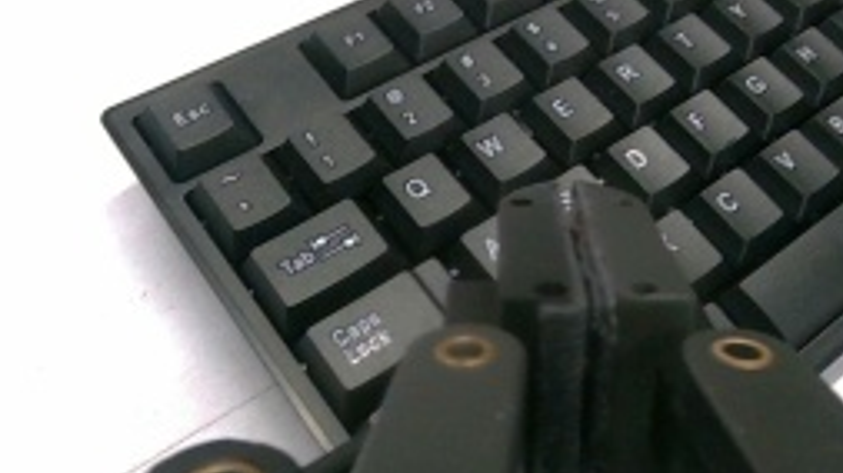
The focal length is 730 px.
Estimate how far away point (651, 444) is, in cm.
8.1
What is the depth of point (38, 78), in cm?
16.6
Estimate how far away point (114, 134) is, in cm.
14.2
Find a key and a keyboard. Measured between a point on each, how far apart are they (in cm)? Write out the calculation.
Key: pixel (354, 344), depth ≈ 12.5 cm
Keyboard: pixel (828, 74), depth ≈ 16.7 cm
Gap across the image ≈ 11.7 cm
Depth gap = 16.7 - 12.5 = 4.2 cm
Straight-line distance = sqrt(gap across the image^2 + depth gap^2) = sqrt(11.7^2 + 4.2^2) = 12.4 cm
